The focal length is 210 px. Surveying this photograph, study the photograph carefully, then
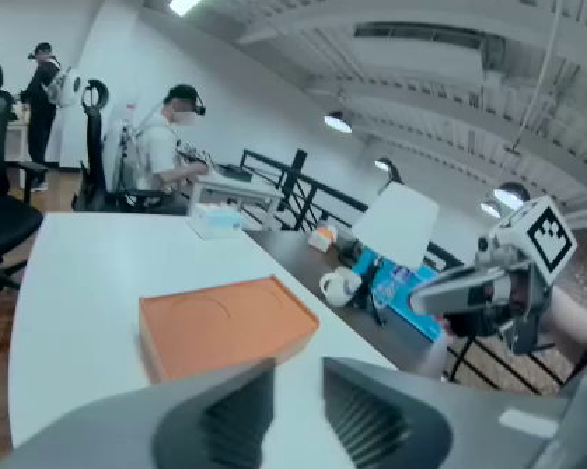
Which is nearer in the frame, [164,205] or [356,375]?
[356,375]

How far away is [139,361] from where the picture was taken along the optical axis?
0.696 ft

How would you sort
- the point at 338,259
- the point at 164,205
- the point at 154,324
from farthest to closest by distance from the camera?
the point at 164,205, the point at 338,259, the point at 154,324

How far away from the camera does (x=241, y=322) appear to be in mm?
279

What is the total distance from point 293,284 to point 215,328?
12.88 inches

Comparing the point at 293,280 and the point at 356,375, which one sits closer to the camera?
the point at 356,375

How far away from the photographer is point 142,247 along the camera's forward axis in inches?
17.30

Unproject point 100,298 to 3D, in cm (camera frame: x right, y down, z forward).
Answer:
(-32.1, 9.8, 26.4)

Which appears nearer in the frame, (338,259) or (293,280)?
(293,280)

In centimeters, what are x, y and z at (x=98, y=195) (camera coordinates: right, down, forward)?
(-111.1, -26.0, 95.8)

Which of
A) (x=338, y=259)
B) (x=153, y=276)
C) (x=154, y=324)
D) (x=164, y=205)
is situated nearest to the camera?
(x=154, y=324)

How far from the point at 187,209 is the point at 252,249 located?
100.7 centimetres

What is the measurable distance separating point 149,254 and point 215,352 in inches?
13.15

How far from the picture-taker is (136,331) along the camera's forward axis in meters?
0.251

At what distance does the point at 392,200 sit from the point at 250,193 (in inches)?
50.99

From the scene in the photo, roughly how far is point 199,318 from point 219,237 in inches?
16.07

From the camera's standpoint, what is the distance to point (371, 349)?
0.426 metres

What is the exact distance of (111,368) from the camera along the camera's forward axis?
18.3 centimetres

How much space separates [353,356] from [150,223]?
2.102 feet

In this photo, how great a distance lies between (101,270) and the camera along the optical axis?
0.316 m

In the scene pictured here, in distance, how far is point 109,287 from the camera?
0.294m

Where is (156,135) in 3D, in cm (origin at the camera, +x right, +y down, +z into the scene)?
(-78.1, -59.6, 105.5)

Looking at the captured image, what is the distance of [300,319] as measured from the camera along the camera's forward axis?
33.4cm
